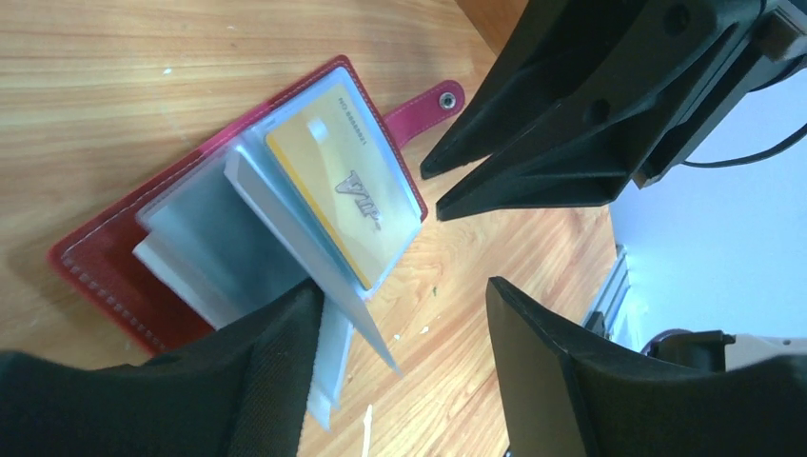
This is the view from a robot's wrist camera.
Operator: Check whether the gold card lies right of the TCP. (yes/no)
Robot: no
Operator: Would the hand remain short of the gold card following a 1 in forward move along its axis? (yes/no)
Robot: yes
